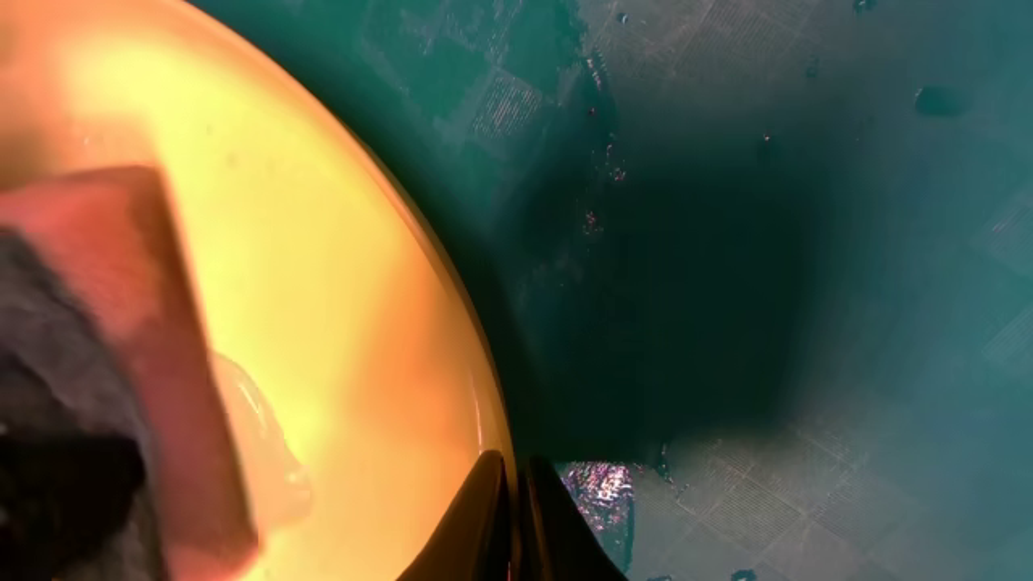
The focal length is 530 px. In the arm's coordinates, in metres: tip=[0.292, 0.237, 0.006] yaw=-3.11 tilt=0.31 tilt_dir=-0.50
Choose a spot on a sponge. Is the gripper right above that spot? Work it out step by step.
Sponge: pixel (97, 355)
Spot straight below the gripper: (524, 450)
Gap right in the image ≈ -0.097 m
Gap up in the image ≈ 0.013 m
Image right, in the arm's axes = (cos(yaw), sin(yaw)) = (cos(-3.11), sin(-3.11)) = (-1.000, -0.032)
Image up, in the arm's axes = (-sin(yaw), cos(yaw)) = (0.032, -1.000)
Move = gap right · image right + gap up · image up = -0.097 · (-1.000, -0.032) + 0.013 · (0.032, -1.000) = (0.097, -0.010) m
Goal = tip + move = (0.292, 0.237) + (0.097, -0.010) = (0.389, 0.227) m
Distance to move = √(0.097² + (-0.010)²) = 0.098 m
Lined up (within 0.02 m)? 0.098 ≥ 0.02, so no
